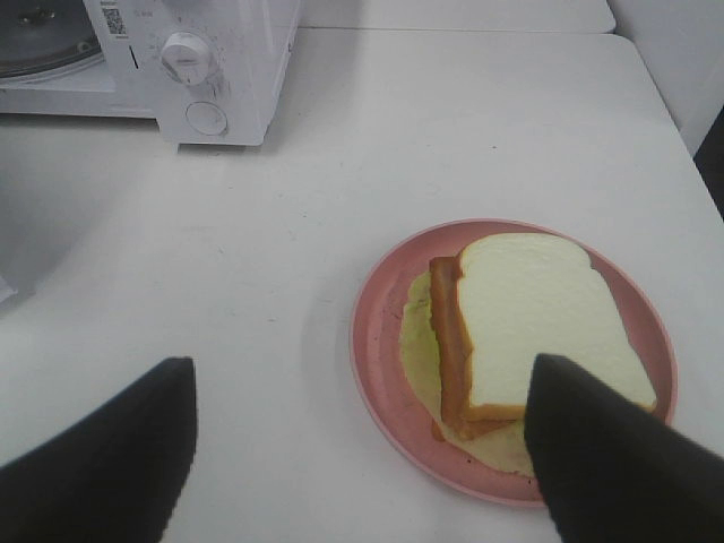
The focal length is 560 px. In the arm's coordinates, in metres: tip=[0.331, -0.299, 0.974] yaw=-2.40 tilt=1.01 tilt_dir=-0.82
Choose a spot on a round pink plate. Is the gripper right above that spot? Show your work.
Round pink plate: at (379, 352)
Where the gripper would land: below the picture
Error right in the picture ≈ 0.014 m
Error up in the picture ≈ 0.124 m
Picture right, in the arm's axes = (cos(yaw), sin(yaw)) = (cos(-2.40), sin(-2.40)) = (-0.737, -0.675)
Picture up, in the arm's axes = (-sin(yaw), cos(yaw)) = (0.675, -0.737)
Move = error right × picture right + error up × picture up = 0.014 × (-0.737, -0.675) + 0.124 × (0.675, -0.737) = (0.073, -0.101) m
New position = tip + move = (0.331, -0.299) + (0.073, -0.101) = (0.404, -0.400) m
Distance to move = √(0.073² + (-0.101)²) = 0.125 m
Lined up (within 0.02 m)? 0.125 ≥ 0.02, so no
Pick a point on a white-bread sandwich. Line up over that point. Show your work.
White-bread sandwich: at (532, 333)
Where the gripper would land: below the picture
Error right in the picture ≈ 0.105 m
Error up in the picture ≈ 0.114 m
Picture right, in the arm's axes = (cos(yaw), sin(yaw)) = (cos(-2.40), sin(-2.40)) = (-0.737, -0.675)
Picture up, in the arm's axes = (-sin(yaw), cos(yaw)) = (0.675, -0.737)
Move = error right × picture right + error up × picture up = 0.105 × (-0.737, -0.675) + 0.114 × (0.675, -0.737) = (0.000, -0.155) m
New position = tip + move = (0.331, -0.299) + (0.000, -0.155) = (0.331, -0.454) m
Distance to move = √(0.000² + (-0.155)²) = 0.155 m
Lined up before the move (within 0.02 m)? 0.155 ≥ 0.02, so no
